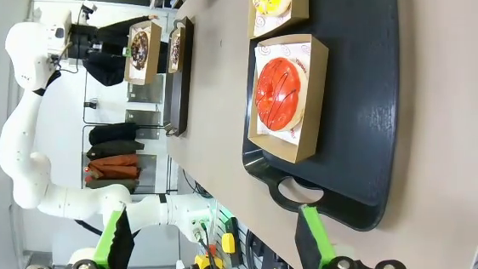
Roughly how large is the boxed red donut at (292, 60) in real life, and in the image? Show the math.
Real size ≈ 15.3 cm
Edge pixels: (282, 158), (293, 34)
Size in pixels = √((293 - 282)² + (158 - 34)²) = 124 px
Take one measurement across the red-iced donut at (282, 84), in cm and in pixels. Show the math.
Real size ≈ 8.9 cm
Edge pixels: (276, 130), (285, 59)
Size in pixels = √((285 - 276)² + (130 - 59)²) = 72 px
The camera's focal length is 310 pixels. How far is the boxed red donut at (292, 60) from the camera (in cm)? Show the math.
Depth = focal length · real size / size in pixels = 310 · 15.3 / 124 = 38.2 cm
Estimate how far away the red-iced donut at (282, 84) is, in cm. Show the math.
Depth = focal length · real size / size in pixels = 310 · 8.9 / 72 = 38.3 cm
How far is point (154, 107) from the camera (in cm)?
460.3
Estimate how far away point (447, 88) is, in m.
0.190
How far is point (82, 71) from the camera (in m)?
4.236
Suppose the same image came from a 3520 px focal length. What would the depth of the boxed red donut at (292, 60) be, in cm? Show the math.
Depth = focal length · real size / size in pixels = 3520 · 15.3 / 124 = 434.3 cm
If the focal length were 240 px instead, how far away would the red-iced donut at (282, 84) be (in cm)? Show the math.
Depth = focal length · real size / size in pixels = 240 · 8.9 / 72 = 29.7 cm
